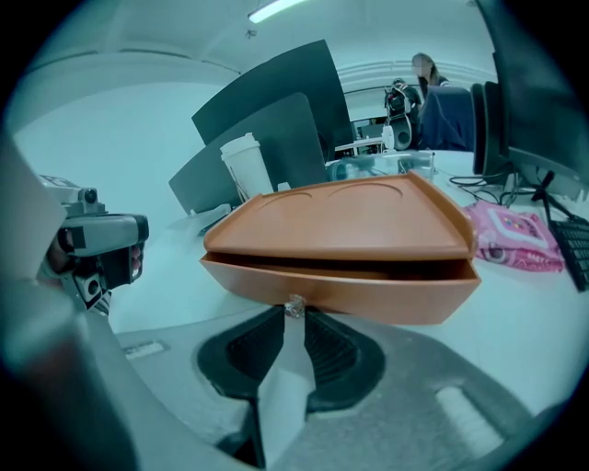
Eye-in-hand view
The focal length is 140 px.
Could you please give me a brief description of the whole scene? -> A gripper is positioned in front of an orange-brown box on a white table, with another piece of robotic equipment to the left. Behind the box are a white cup and dark panels, while a pink package, a keyboard and a monitor are on the right. A person is visible in the background of the room.
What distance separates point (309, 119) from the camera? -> 25.2 cm
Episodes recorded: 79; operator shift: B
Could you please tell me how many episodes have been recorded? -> 79 episodes have been recorded.
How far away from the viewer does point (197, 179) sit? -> 48.7 cm
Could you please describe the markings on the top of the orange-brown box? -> The top of the box has two curved, arch-like lines on it.
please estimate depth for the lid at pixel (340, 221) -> 11.8 cm
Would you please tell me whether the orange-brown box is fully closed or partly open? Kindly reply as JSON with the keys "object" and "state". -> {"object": "orange-brown box", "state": "partly open"}
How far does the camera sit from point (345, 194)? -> 14.7 cm
